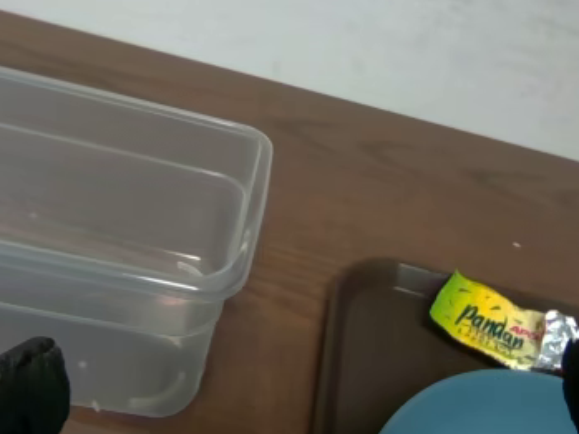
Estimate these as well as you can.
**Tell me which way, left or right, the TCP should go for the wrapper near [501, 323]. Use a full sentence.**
From the hand's current position, the wrapper near [501, 323] is to the right.

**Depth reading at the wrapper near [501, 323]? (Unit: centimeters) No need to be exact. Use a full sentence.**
Relative to the camera, the wrapper near [501, 323] sits at a depth of 33 cm.

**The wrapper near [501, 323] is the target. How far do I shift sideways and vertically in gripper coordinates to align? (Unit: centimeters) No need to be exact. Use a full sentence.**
The sideways and vertical offset from the gripper's axis to the wrapper near [501, 323] is 12 cm to the right and 16 cm down.

